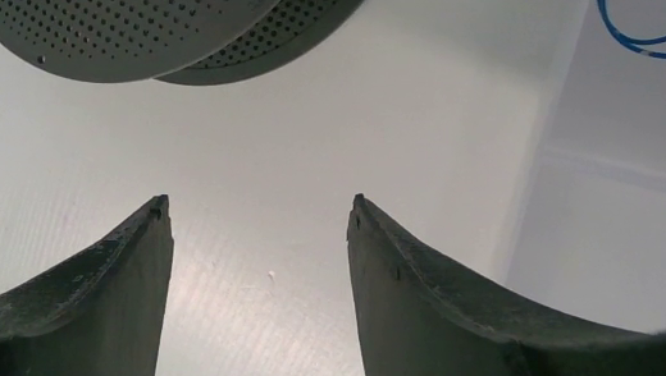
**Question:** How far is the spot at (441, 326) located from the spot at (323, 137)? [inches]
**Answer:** It comes to 6.5 in.

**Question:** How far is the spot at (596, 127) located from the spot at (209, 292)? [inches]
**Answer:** It comes to 7.0 in.

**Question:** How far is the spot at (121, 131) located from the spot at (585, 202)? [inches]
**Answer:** It comes to 8.1 in.

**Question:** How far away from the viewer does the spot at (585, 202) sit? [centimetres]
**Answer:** Roughly 21.1 cm.

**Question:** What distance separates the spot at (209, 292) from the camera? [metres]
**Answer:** The camera is 0.262 m from the spot at (209, 292).

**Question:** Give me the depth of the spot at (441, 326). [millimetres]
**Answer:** Close to 77 mm.

